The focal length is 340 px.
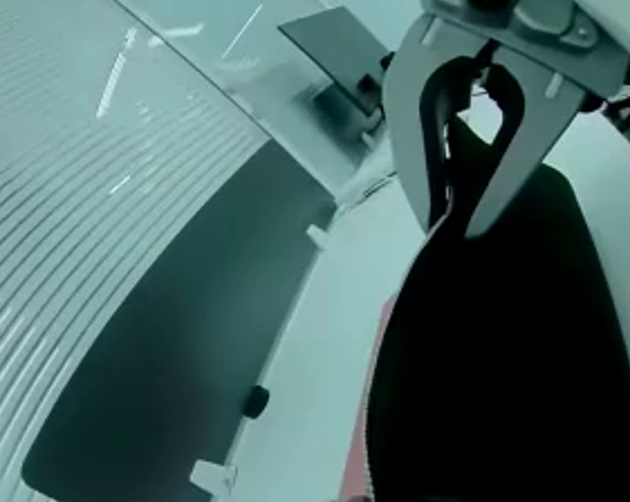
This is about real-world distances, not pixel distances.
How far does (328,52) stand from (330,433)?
1028 mm

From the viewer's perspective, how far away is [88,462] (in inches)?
12.59

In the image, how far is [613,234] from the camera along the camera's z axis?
0.222 m

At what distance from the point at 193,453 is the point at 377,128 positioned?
115.3 centimetres

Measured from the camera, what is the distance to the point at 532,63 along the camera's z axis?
0.458ft

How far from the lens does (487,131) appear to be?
558mm

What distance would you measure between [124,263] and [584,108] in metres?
0.570

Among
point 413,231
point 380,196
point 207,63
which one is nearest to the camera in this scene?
point 413,231

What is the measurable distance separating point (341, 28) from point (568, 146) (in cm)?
104.5

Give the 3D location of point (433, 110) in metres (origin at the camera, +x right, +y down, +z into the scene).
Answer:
(0.060, -0.077, 0.173)

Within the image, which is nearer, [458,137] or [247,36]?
[458,137]

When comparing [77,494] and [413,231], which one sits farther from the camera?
[413,231]

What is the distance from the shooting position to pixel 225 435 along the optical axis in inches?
17.31

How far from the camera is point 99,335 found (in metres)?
0.407

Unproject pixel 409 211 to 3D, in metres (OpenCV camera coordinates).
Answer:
(0.156, -0.070, 0.564)

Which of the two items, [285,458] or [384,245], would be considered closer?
[285,458]

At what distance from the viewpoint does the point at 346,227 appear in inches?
29.67

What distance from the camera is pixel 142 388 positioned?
1.330ft

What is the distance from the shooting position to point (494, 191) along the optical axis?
0.156m

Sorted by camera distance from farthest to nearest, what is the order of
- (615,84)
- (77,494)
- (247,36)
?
(247,36) > (77,494) > (615,84)

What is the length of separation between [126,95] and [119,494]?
0.695m

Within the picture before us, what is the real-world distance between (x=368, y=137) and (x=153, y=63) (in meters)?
0.682

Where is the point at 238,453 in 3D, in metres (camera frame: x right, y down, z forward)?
(-0.121, 0.289, 0.437)
